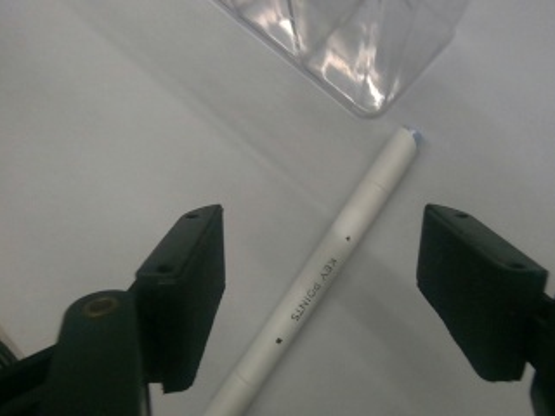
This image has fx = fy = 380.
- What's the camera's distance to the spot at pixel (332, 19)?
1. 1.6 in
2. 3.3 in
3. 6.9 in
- 3
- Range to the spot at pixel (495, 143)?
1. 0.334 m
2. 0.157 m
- 2
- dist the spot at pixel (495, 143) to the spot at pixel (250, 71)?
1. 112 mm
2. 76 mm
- 1
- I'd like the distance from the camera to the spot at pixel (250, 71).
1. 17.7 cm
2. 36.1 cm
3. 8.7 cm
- 1
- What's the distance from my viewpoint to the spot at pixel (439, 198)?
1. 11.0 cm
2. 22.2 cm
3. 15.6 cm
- 3
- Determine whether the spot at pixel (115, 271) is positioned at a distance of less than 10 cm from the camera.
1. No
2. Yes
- 1
